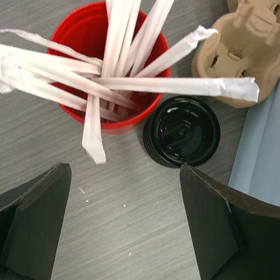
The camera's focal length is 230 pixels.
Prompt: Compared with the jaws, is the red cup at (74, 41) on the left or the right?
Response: Left for the red cup at (74, 41).

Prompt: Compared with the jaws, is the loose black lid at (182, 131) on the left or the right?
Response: Right for the loose black lid at (182, 131).

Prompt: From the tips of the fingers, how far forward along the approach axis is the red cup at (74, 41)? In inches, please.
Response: About 5.4 in along the axis.

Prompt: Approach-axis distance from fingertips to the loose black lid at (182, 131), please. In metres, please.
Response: 0.112 m ahead.

